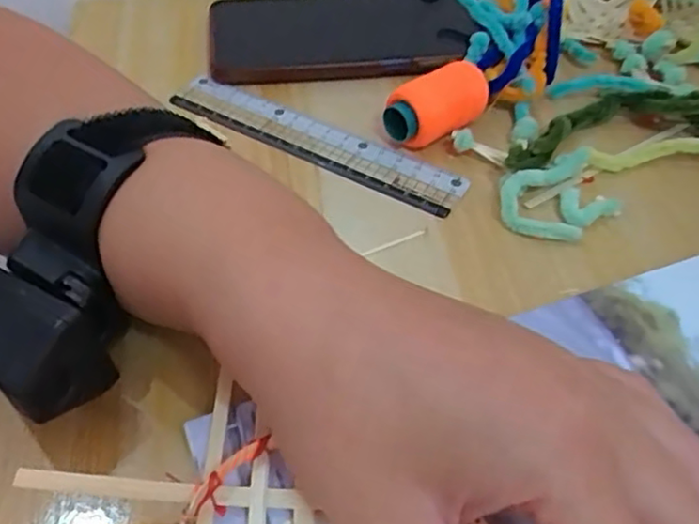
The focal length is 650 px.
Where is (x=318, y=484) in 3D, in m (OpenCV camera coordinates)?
(-0.008, 0.055, 0.160)

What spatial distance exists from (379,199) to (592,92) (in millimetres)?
138

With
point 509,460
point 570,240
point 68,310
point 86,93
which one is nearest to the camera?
point 509,460

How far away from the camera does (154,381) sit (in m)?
0.229

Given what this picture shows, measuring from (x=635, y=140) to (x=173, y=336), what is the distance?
244 millimetres

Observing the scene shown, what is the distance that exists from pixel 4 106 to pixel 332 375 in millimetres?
167

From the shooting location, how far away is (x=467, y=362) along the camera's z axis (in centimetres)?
14.9

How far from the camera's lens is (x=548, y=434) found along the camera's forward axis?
0.138 m

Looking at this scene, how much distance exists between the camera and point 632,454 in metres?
0.155

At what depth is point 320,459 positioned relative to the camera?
15.7 cm

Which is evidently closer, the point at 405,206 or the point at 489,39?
the point at 405,206

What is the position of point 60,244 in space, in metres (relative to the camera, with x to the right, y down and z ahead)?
(-0.094, -0.006, 0.207)

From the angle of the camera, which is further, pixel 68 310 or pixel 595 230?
pixel 595 230

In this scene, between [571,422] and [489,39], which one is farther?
[489,39]

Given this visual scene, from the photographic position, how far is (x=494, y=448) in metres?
0.140

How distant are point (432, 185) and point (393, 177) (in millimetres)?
18

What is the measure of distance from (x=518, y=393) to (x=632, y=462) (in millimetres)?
36

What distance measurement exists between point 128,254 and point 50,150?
4.7cm

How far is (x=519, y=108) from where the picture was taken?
1.100ft

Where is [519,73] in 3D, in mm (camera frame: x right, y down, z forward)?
(86, -96, 338)

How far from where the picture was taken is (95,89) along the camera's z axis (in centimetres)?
23.9

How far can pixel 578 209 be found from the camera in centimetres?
28.9

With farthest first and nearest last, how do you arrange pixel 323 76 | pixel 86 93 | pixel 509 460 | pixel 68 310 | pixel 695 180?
pixel 323 76 > pixel 695 180 > pixel 86 93 > pixel 68 310 > pixel 509 460
